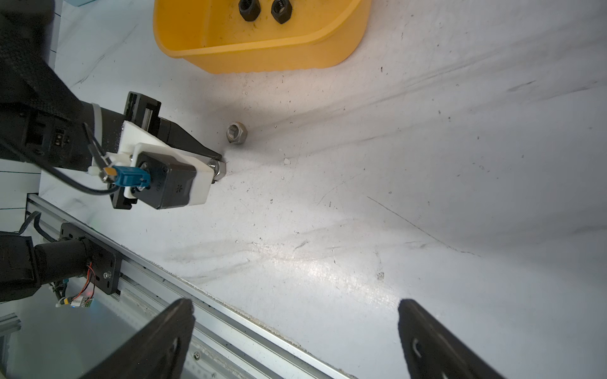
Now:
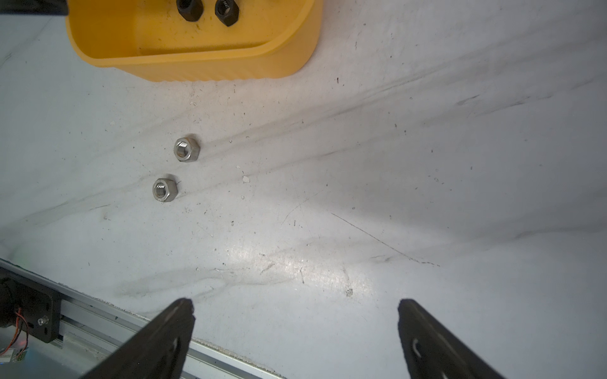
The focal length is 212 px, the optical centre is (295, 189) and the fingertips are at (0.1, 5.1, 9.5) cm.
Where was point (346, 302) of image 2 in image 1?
[377, 285]
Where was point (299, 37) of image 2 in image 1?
[348, 25]
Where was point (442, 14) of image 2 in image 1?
[496, 0]
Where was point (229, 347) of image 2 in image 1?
[260, 317]
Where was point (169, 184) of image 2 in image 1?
[219, 164]
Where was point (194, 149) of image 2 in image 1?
[243, 133]
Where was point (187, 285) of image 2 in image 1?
[227, 255]
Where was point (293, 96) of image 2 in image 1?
[336, 85]
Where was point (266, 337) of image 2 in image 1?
[294, 311]
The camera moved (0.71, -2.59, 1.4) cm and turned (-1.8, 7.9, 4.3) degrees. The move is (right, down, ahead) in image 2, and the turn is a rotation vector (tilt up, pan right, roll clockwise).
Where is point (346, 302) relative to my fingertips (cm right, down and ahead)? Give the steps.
Same point in image 1: (377, 285)
Lens distortion: small
With the camera's turn undone = (377, 285) rotated by (1.8, -7.9, -4.3) degrees = (350, 268)
Disparity in y = 268 - 302 = -34 px
Pixels from centre = 268 - 189 = 79 px
Depth = (focal length * move down - pixels from centre * move ahead) / disparity = (212 * (-2.59) - 79 * 1.4) / (-34) = (-549.08 - 110.6) / (-34) = -659.68 / (-34) = 19.4 cm
Right of the camera ~ 4.7 cm
Down from the camera ~ 9.7 cm
From the fingertips = (right, down, depth) - fingertips = (4.7, 9.7, 19.4) - (0.1, 5.1, 9.5) = (4.6, 4.6, 9.9) cm
Would the fingertips close on that exact spot? no
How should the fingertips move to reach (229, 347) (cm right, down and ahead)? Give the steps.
Same point in image 1: (260, 317)
Lens distortion: small
With the camera's turn undone = (260, 317) rotated by (1.8, -7.9, -4.3) degrees = (240, 315)
Disparity in y = 315 - 347 = -32 px
Pixels from centre = 315 - 189 = 126 px
Depth = (focal length * move down - pixels from centre * move ahead) / disparity = (212 * (-2.59) - 126 * 1.4) / (-32) = (-549.08 - 176.4) / (-32) = -725.48 / (-32) = 22.7 cm
Right of the camera ~ -7.1 cm
Down from the camera ~ 15.8 cm
From the fingertips = (right, down, depth) - fingertips = (-7.1, 15.8, 22.7) - (0.1, 5.1, 9.5) = (-7.2, 10.7, 13.2) cm
Would the fingertips close on that exact spot? no
